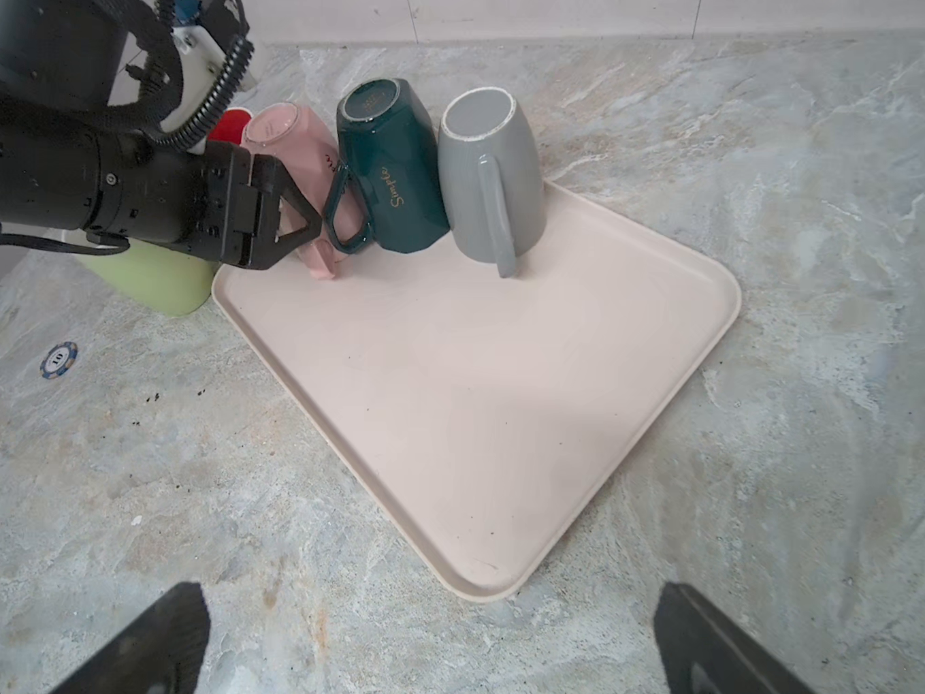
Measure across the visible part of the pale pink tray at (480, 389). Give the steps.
Physical span ~ 27.8 cm
Edges: (338, 453), (626, 219)
Span in pixels = sqrt((626 - 338)**2 + (453 - 219)**2) = 371 px
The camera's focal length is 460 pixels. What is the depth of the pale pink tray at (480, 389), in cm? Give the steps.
Distance = focal length * physical span / span in pixels = 460 * 27.8 / 371 = 34.5 cm
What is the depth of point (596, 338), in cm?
32.5
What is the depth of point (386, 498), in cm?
30.9
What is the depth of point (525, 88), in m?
0.485
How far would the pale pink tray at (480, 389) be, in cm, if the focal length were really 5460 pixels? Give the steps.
Distance = focal length * physical span / span in pixels = 5460 * 27.8 / 371 = 409.1 cm
